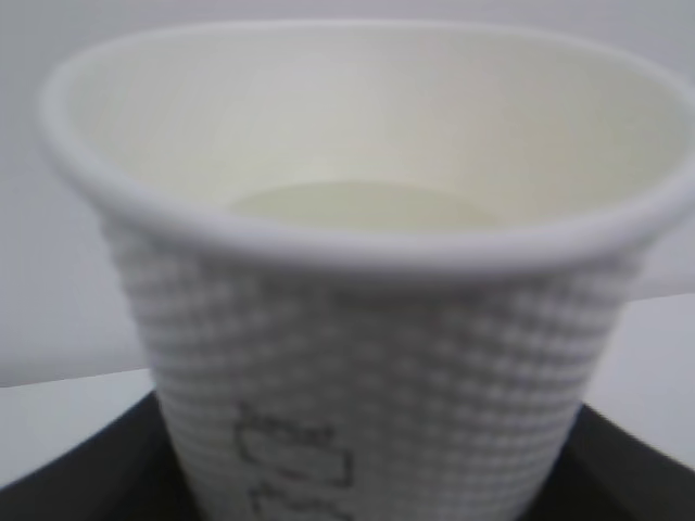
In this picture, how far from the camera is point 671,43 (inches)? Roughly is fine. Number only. 14
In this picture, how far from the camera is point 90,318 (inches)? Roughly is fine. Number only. 14
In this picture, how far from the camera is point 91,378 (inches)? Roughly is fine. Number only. 14
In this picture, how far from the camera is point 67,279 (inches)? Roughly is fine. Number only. 13
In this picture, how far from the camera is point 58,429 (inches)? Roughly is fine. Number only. 12
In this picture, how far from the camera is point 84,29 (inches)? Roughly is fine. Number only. 10
